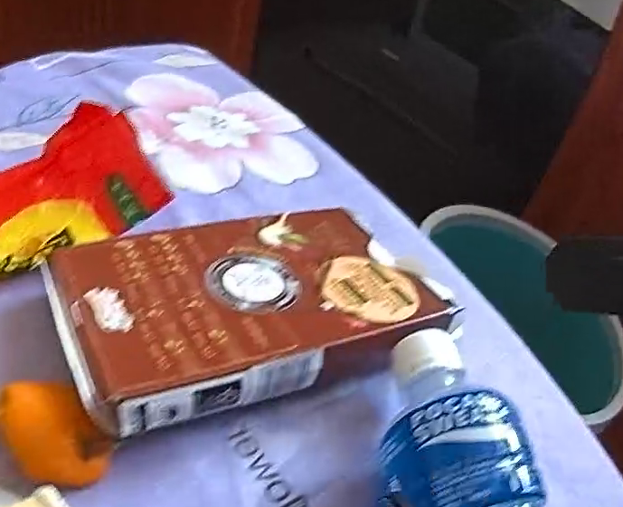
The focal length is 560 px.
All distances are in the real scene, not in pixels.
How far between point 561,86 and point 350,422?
592mm

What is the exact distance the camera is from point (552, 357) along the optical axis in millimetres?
550

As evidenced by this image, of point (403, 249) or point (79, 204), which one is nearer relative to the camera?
point (79, 204)

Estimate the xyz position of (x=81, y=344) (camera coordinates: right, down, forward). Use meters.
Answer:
(-0.088, 0.035, 0.199)

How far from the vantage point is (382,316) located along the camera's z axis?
0.834ft

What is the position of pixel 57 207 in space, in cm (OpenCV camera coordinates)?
(-13.4, -2.8, 27.6)

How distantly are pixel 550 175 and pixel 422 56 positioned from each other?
10.00 inches

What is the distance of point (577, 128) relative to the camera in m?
0.650

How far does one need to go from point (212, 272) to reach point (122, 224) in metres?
0.058

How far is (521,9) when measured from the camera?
0.653m

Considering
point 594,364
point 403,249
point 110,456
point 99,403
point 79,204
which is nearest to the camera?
point 99,403

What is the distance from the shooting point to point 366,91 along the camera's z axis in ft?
2.987

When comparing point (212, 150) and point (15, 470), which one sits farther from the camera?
point (212, 150)

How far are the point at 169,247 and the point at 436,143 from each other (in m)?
0.659

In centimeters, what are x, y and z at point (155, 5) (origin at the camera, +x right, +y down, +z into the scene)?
(-34.0, -62.3, 124.6)

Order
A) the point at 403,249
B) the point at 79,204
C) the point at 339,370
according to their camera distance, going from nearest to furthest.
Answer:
the point at 339,370, the point at 79,204, the point at 403,249

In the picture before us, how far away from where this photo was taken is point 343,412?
9.92 inches

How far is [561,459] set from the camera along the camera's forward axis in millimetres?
273

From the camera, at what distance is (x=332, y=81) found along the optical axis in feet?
3.148

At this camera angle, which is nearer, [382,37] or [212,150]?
[212,150]

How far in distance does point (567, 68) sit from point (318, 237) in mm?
528

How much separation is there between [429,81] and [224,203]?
57.3 cm

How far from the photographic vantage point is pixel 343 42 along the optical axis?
90.4 cm
